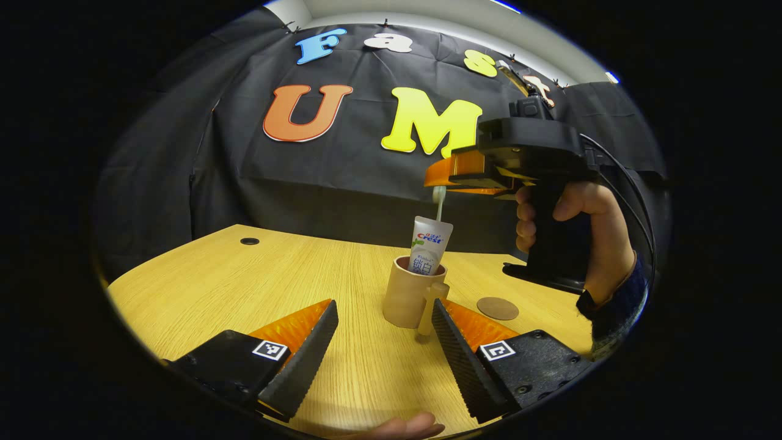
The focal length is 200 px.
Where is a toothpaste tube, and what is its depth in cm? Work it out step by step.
Position in the image: (429, 245)
Edge pixels: (412, 243), (444, 251)
Apparent size = sqrt((444 - 412)^2 + (251 - 243)^2) = 33 px
Real size: about 3.7 cm
Depth = focal length * real size / apparent size = 200 * 3.7 / 33 = 22.4 cm
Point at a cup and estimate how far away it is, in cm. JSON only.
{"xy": [408, 299], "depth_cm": 22.1}
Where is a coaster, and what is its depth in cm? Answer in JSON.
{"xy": [497, 308], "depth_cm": 29.0}
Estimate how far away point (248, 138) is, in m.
0.460
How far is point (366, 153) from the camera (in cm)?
54.5
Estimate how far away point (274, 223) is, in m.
0.541
